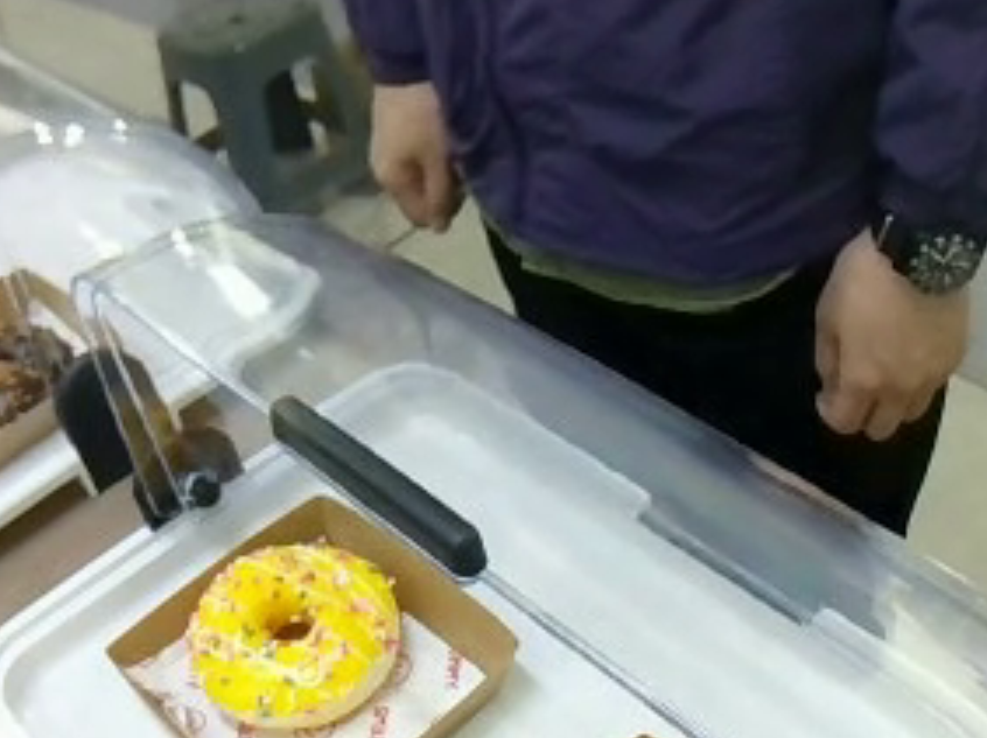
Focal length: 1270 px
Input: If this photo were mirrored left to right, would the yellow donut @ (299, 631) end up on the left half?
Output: no
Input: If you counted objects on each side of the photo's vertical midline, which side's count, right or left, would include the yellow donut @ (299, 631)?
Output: left
